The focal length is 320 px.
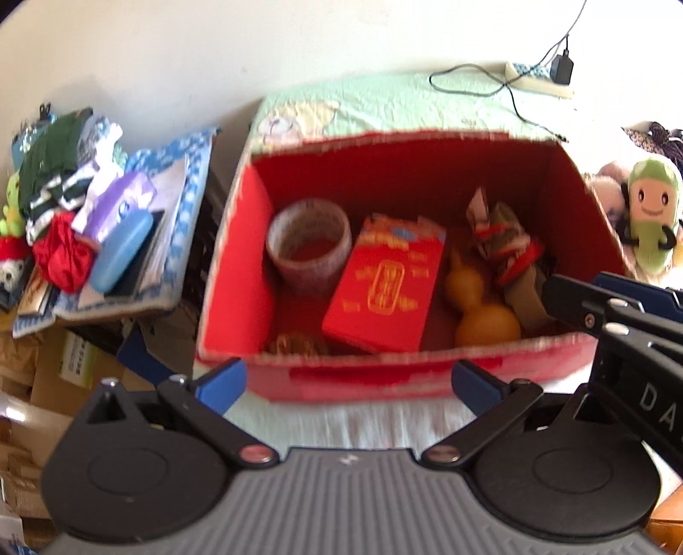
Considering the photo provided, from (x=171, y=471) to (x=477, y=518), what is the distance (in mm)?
60

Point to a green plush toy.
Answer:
(651,214)

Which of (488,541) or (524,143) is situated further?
(524,143)

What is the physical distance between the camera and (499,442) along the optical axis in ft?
0.202

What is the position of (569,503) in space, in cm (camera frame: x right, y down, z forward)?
(4.2, 4.1, 3.7)

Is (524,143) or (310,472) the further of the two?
(524,143)

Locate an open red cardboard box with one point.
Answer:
(239, 265)

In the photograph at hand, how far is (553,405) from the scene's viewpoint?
0.076 meters

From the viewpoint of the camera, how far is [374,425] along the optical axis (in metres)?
0.229

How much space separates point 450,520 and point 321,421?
0.681ft

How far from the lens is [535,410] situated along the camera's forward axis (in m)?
0.078

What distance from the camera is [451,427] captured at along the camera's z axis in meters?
0.218

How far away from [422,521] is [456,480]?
0.043 feet

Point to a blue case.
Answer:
(122, 252)

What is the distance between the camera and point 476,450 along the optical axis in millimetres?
62

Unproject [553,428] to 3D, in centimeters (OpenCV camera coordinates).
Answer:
(5.2, 3.6, 6.1)

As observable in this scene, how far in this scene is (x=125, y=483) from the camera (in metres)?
0.042

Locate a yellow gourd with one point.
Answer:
(483, 308)

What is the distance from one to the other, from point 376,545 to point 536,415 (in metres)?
0.066

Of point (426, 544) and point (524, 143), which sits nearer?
point (426, 544)

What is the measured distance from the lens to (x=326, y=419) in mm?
235
